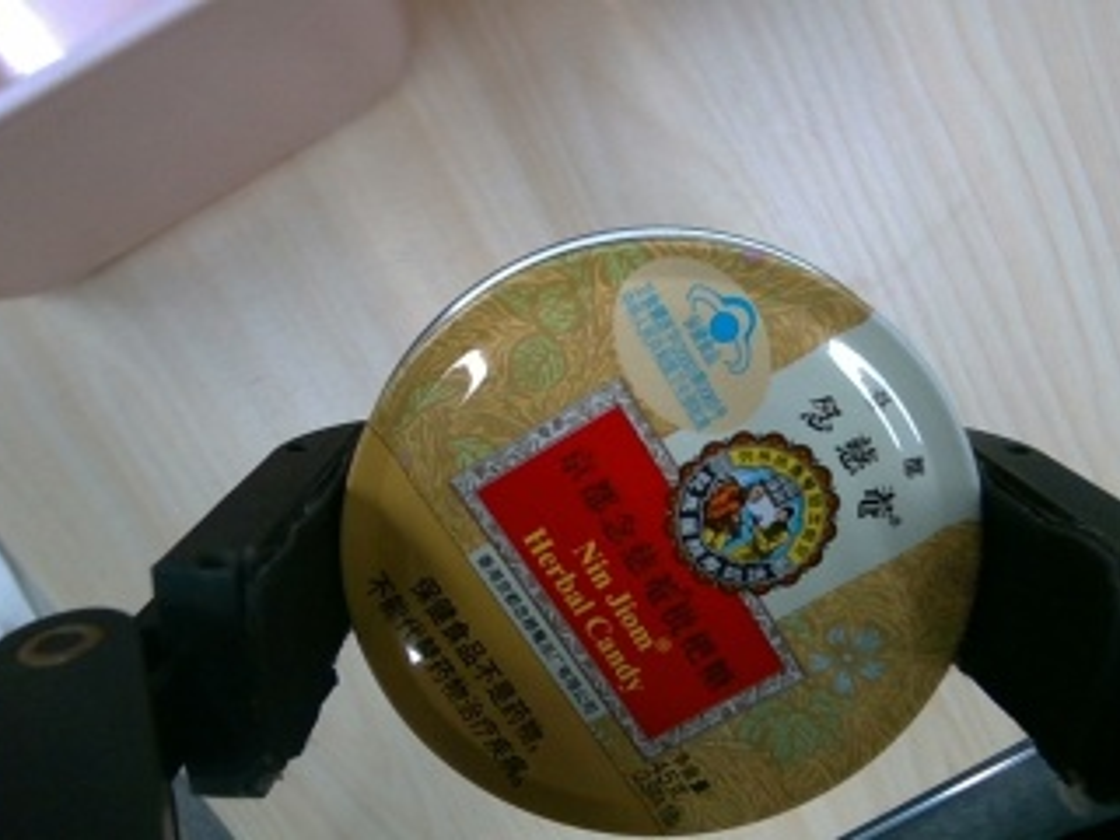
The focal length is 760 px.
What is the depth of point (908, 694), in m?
0.073
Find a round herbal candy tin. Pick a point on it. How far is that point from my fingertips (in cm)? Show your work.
Where the fingertips would meet: pixel (636, 463), depth ≈ 11.2 cm
Round herbal candy tin: pixel (663, 498), depth ≈ 6.8 cm
Ahead = object depth - fingertip depth = 6.8 - 11.2 = -4.4 cm
Right of the fingertips ≈ -0.1 cm
Down from the fingertips ≈ 0.1 cm
Total distance = √(ahead² + right² + down²) = √((-4.4)² + (-0.1)² + 0.1²) = 4.4 cm
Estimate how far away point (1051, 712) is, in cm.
6.7
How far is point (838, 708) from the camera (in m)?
0.072
